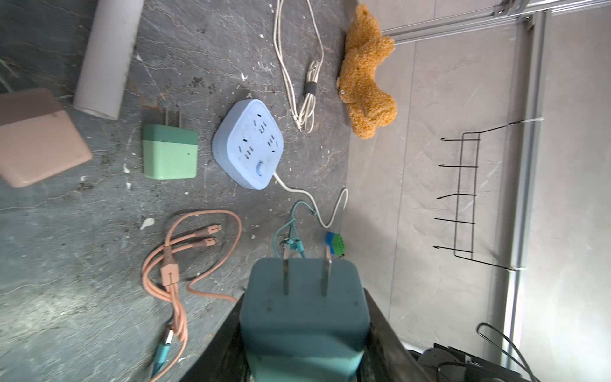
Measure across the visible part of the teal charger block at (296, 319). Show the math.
Physical span ≈ 4.3 cm
Edge pixels: (240, 319), (370, 319)
Span in the image = 370 - 240 = 130 px
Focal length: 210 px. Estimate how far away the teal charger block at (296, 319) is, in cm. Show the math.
Distance = focal length * physical span / span in the image = 210 * 4.3 / 130 = 6.9 cm
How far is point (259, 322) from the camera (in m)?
0.07
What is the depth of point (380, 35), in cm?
55.1
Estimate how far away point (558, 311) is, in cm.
52.4
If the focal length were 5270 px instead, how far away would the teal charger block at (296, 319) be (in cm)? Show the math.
Distance = focal length * physical span / span in the image = 5270 * 4.3 / 130 = 174.3 cm
